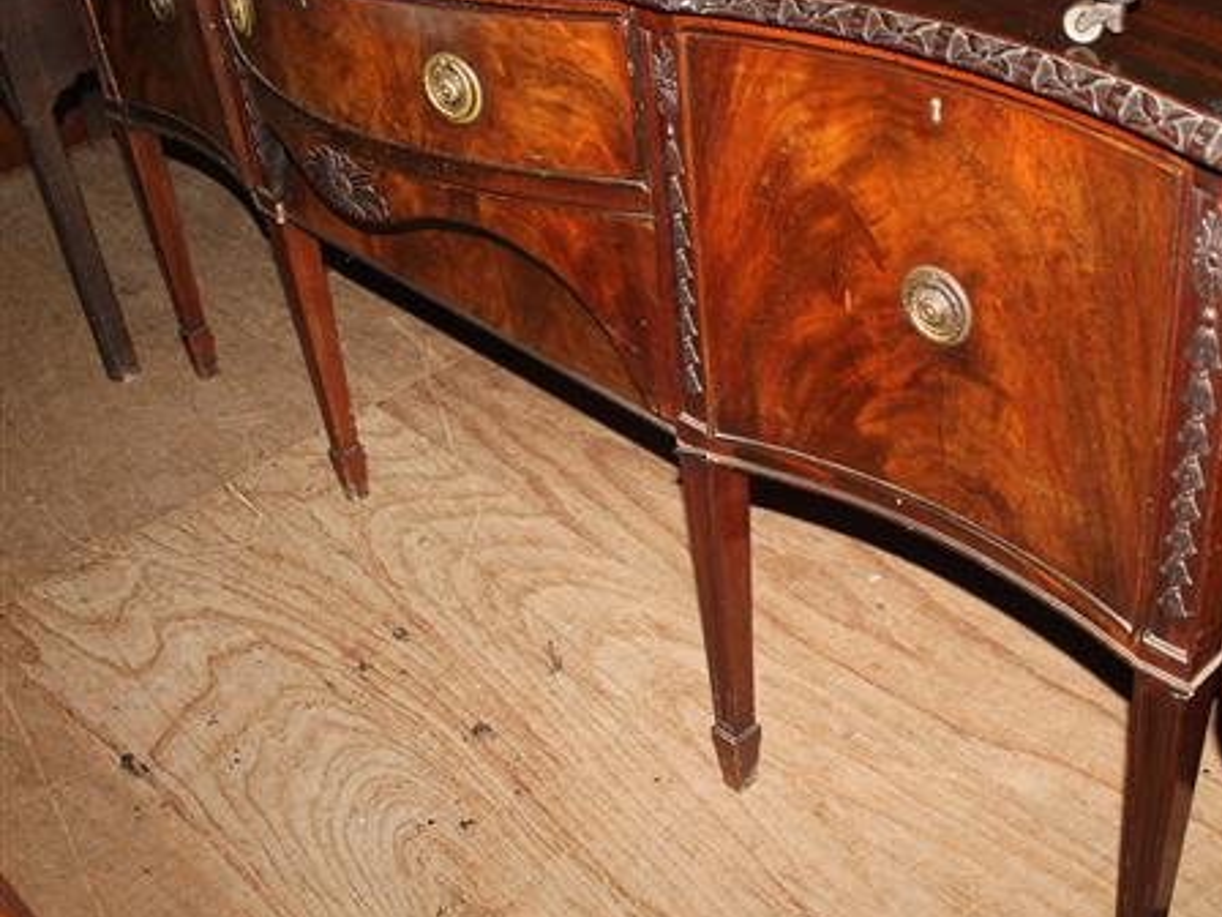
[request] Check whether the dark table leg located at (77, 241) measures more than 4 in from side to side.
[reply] nope
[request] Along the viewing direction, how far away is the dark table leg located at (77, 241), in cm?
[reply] Roughly 408.2 cm.
